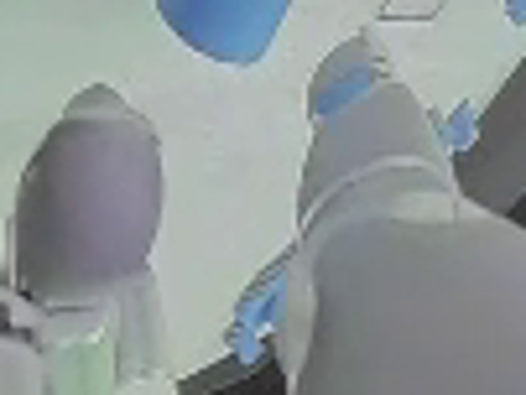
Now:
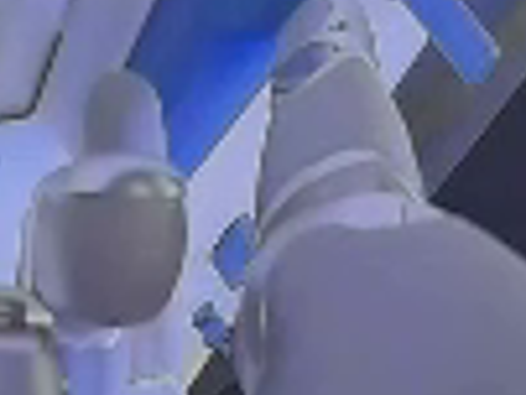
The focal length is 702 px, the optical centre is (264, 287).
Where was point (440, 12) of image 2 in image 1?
out of view
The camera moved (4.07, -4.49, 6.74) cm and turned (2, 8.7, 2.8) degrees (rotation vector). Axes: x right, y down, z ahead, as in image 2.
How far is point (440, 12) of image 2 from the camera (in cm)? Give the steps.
Match in image 1: out of view, so can't triangulate
Depth: about 23.2 cm
